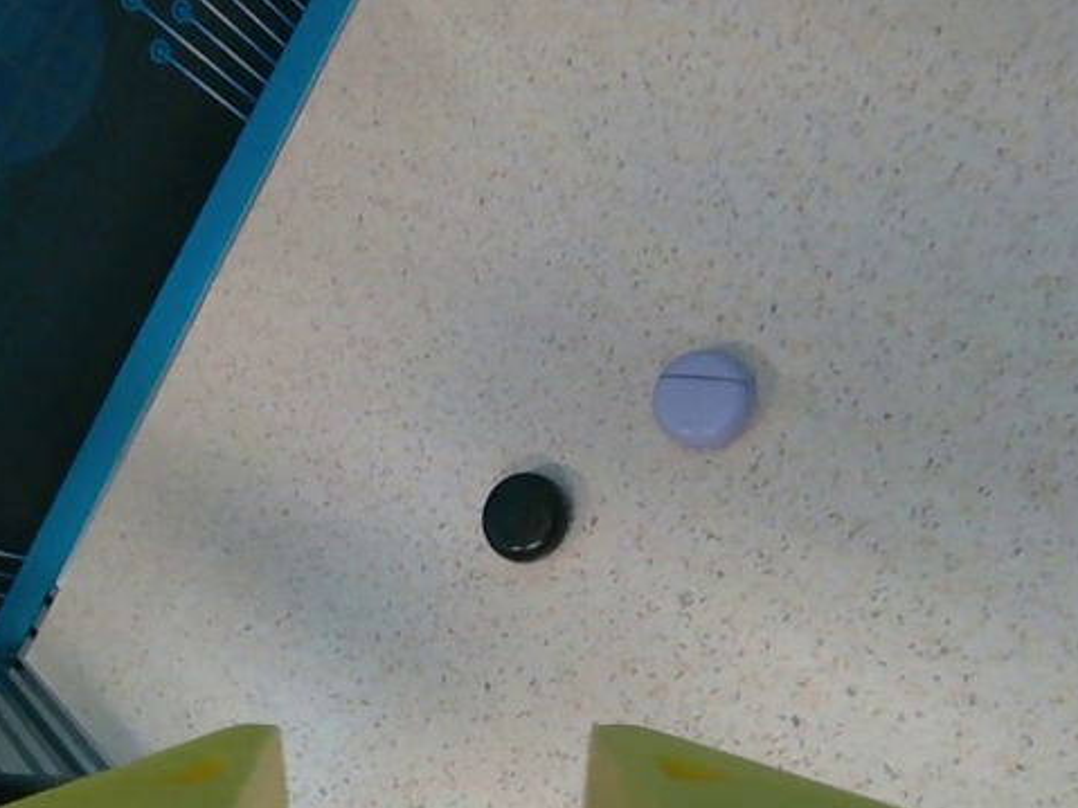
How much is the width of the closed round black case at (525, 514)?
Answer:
4.7cm
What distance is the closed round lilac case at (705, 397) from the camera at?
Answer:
43.2cm
